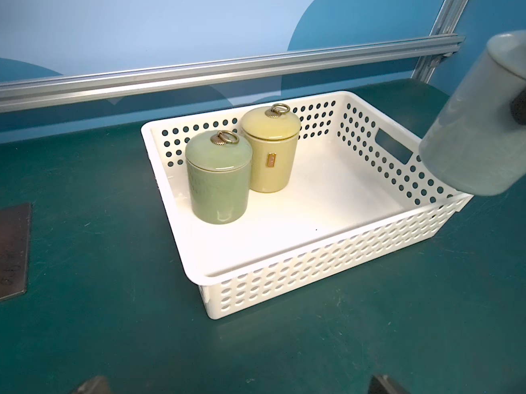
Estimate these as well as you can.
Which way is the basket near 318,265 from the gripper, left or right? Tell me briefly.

Confirmed: right.

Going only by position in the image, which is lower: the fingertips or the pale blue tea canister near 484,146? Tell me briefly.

In the image, the fingertips appear lower than the pale blue tea canister near 484,146.

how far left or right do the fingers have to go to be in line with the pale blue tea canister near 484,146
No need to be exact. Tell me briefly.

7 inches to the right or so.

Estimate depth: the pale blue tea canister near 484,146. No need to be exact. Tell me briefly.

Close to 8 inches.

